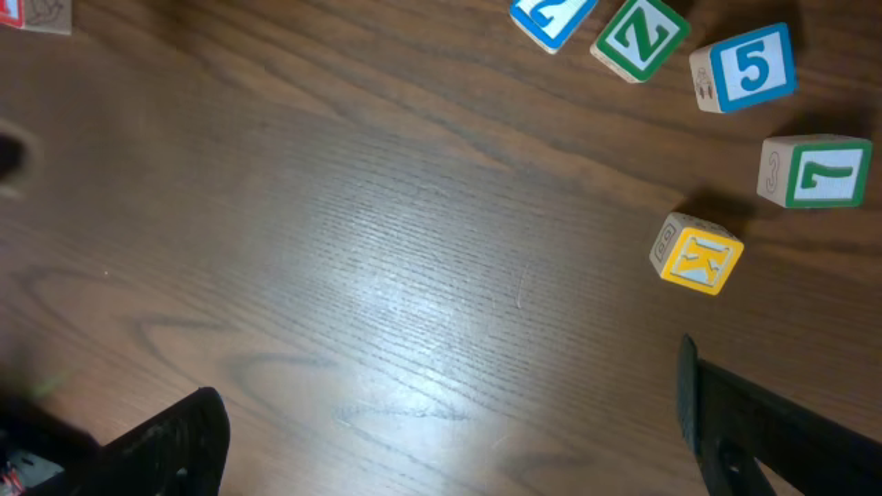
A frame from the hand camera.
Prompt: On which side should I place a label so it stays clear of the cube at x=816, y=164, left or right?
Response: left

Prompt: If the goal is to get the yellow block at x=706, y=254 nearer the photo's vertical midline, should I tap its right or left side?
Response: right

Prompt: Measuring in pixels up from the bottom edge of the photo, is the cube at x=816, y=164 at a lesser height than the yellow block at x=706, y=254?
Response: no

